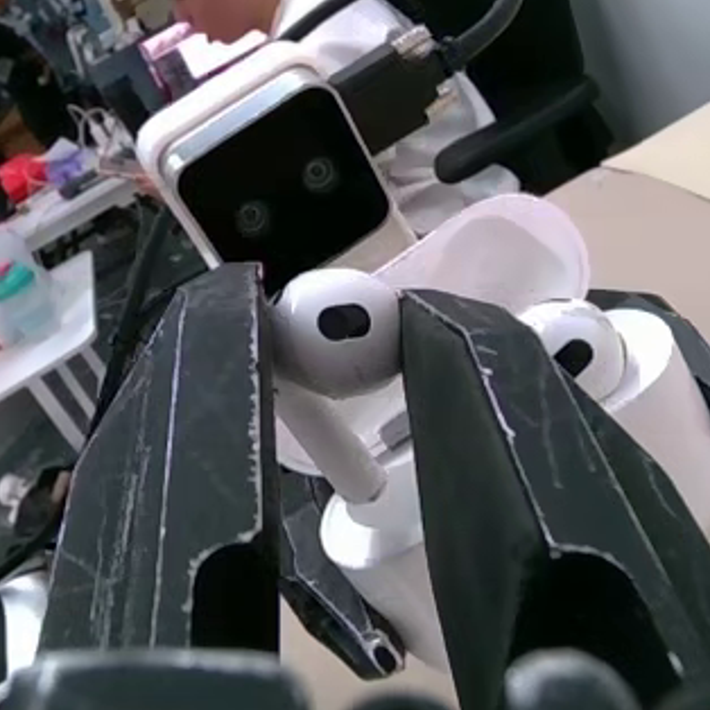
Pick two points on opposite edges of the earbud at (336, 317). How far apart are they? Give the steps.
Physical span ~ 1.5 cm
Edges: (336, 270), (336, 396)
Span in the image = 396 - 270 = 126 px
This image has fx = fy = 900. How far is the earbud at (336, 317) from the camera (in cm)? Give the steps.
Depth = focal length * physical span / span in the image = 900 * 1.5 / 126 = 10.7 cm
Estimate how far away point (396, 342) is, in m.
0.103
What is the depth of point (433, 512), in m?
0.087
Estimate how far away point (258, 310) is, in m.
0.085
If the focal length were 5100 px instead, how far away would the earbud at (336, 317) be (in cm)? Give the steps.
Depth = focal length * physical span / span in the image = 5100 * 1.5 / 126 = 60.7 cm
